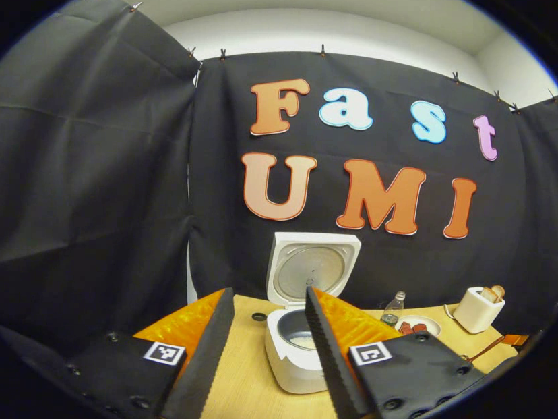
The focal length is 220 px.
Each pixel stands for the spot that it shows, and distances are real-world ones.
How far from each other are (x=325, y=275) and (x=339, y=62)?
1.069 m

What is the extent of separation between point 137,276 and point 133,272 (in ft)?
0.088

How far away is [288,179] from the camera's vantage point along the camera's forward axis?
2.939 ft

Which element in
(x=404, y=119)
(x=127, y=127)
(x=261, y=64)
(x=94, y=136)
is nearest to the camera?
(x=94, y=136)

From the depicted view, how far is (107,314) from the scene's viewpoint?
500 mm

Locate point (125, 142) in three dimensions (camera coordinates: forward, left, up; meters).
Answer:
(0.573, 0.527, 0.259)

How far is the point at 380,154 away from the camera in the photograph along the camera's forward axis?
0.811 m

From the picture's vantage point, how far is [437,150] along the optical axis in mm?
752

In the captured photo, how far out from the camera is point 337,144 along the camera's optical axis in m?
0.842

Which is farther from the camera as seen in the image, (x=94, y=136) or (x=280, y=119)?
(x=280, y=119)

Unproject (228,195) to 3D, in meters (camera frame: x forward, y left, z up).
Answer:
(0.995, 0.240, 0.075)

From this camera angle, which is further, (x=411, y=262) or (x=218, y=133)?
(x=218, y=133)

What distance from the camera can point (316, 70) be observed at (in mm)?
826

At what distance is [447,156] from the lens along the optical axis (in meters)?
0.742

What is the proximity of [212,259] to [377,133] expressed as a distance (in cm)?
103.1

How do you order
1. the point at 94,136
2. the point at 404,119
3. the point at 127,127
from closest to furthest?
the point at 94,136 < the point at 127,127 < the point at 404,119

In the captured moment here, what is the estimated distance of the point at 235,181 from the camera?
0.984 m

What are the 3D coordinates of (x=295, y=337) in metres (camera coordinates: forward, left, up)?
(0.558, -0.056, -0.450)

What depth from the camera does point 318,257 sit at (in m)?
0.530

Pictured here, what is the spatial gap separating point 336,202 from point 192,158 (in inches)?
27.82

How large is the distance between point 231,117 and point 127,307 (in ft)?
3.485

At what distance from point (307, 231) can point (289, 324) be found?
46.0 centimetres

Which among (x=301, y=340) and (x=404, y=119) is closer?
(x=301, y=340)
